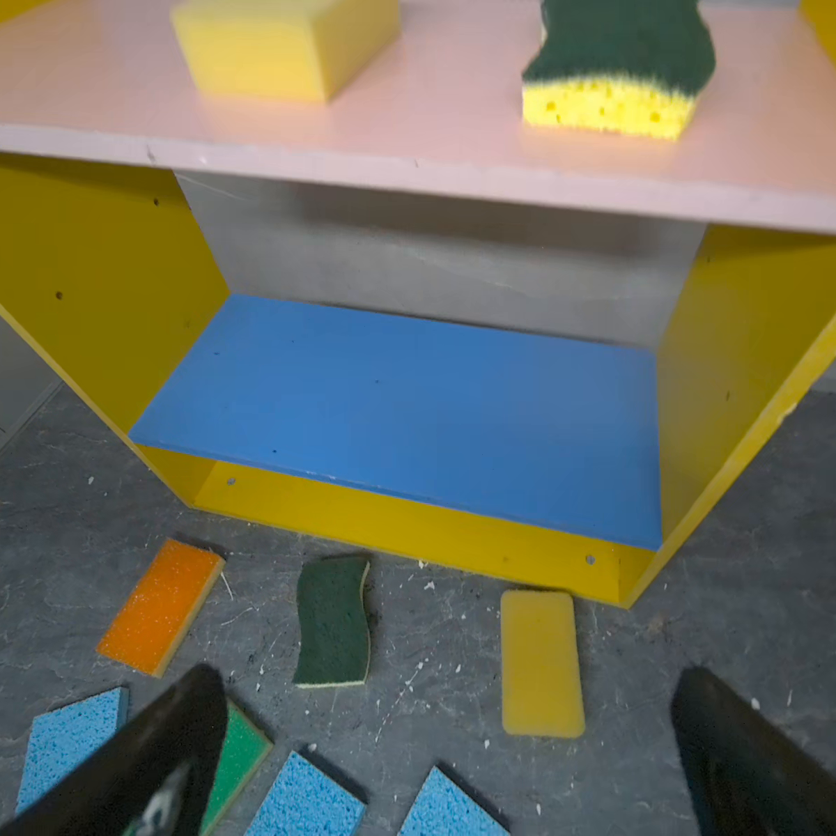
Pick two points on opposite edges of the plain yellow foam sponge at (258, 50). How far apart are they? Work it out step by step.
Actual size ≈ 8.6 cm
Endpoints: (182, 50), (380, 50)
Size in pixels = 380 - 182 = 198 px
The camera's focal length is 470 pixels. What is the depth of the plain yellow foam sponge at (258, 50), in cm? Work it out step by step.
Distance from the camera = focal length × actual size / size in pixels = 470 × 8.6 / 198 = 20.4 cm
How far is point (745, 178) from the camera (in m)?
0.17
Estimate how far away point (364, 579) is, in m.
0.48
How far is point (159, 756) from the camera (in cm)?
7.4
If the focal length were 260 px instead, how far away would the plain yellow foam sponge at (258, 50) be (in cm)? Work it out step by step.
Distance from the camera = focal length × actual size / size in pixels = 260 × 8.6 / 198 = 11.3 cm
